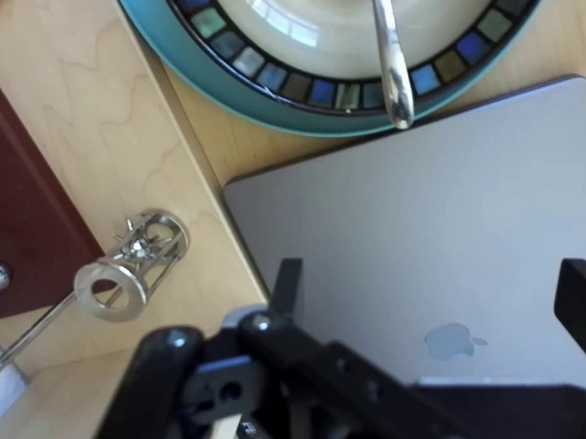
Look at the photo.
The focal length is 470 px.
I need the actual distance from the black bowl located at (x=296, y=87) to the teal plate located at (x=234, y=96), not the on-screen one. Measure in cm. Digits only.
5.4
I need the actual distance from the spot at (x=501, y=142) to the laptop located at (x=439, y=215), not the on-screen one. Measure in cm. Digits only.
6.3
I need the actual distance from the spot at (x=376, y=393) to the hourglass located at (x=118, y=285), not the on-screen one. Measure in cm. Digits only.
25.7
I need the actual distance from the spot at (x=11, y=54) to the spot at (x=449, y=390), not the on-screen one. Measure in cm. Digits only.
34.3
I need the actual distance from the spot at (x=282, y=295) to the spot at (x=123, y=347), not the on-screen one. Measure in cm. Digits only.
34.2
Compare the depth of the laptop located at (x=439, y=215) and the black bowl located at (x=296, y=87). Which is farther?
laptop
